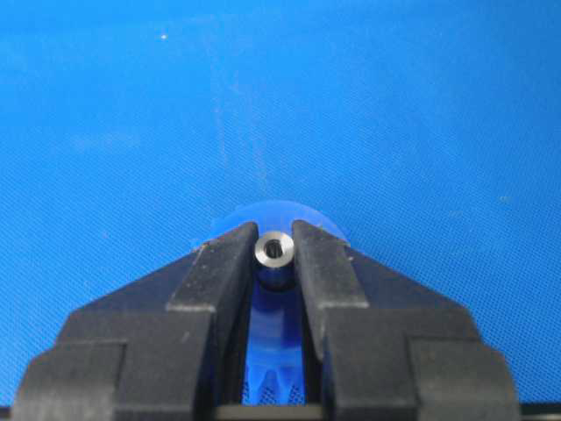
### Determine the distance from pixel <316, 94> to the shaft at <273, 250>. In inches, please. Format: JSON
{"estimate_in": 4.7}

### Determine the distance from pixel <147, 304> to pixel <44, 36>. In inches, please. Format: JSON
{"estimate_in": 8.7}

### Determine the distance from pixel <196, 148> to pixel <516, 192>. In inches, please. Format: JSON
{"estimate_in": 5.3}

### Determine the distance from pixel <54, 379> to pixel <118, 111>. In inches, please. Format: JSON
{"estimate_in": 7.6}

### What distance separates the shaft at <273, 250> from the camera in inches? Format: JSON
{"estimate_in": 6.2}

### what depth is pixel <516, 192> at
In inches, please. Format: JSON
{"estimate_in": 9.3}

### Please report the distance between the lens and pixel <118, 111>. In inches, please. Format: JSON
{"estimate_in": 9.7}

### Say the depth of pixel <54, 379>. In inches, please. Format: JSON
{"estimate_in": 2.7}

